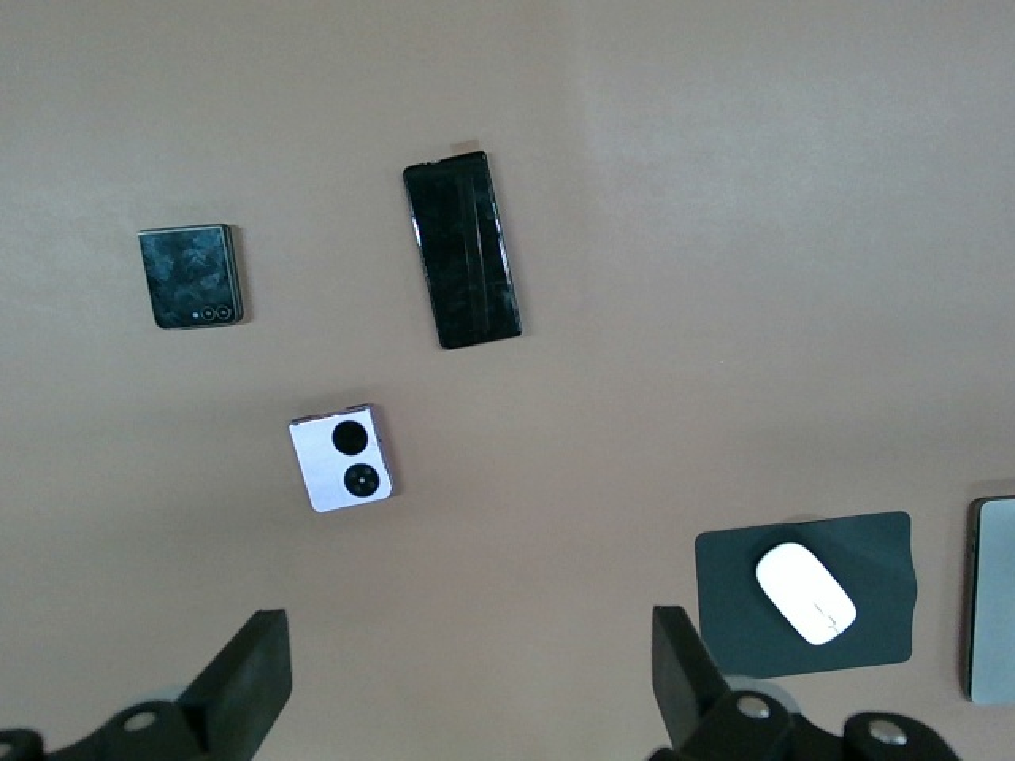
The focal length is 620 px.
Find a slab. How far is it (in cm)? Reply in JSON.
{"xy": [462, 251], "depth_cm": 51.7}
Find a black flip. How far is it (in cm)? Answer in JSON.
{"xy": [191, 275], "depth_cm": 51.6}
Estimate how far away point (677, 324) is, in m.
0.539
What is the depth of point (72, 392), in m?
0.545
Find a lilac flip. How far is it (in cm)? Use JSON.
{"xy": [343, 462], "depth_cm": 54.6}
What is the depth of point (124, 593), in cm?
58.1
